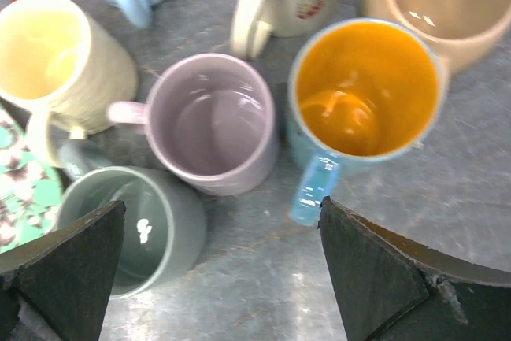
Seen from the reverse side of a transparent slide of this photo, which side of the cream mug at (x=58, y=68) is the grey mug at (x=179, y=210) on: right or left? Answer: left
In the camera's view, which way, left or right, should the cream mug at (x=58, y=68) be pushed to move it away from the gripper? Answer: left
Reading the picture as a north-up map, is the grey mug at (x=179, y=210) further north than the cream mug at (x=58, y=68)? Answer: no
